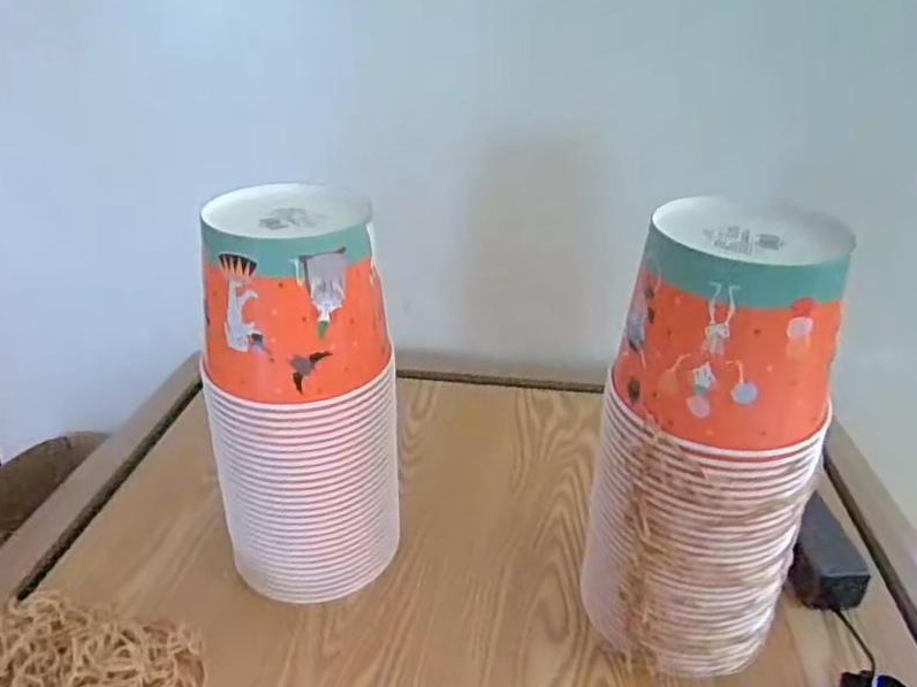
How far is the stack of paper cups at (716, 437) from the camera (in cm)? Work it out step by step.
Edge pixels: (747, 200), (668, 674)
Physical size ~ 37.8 cm
Size in pixels = sqrt((747 - 668)**2 + (674 - 200)**2) = 481 px
Focal length ~ 690 px
Depth = focal length * physical size / size in pixels = 690 * 37.8 / 481 = 54.2 cm
